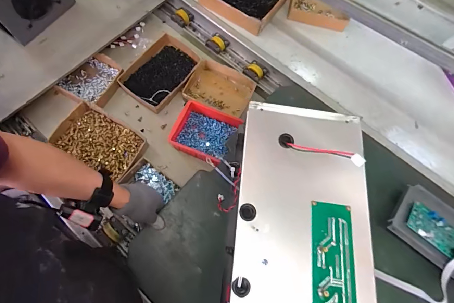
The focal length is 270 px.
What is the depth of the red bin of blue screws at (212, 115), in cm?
73.5
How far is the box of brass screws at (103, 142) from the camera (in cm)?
72.4
